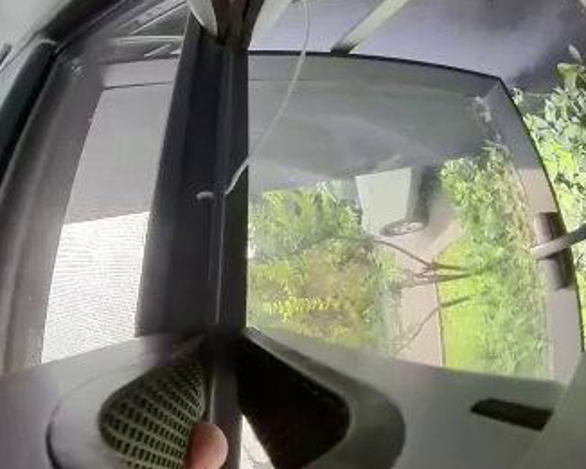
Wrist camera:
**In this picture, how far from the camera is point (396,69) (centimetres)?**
40.8 cm

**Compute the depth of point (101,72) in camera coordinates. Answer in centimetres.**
32.7 cm

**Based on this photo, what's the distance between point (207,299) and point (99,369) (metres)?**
0.058 m

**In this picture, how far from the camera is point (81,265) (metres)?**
0.282 m

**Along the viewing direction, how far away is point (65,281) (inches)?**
10.7 in

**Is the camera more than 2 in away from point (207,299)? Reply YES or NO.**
YES

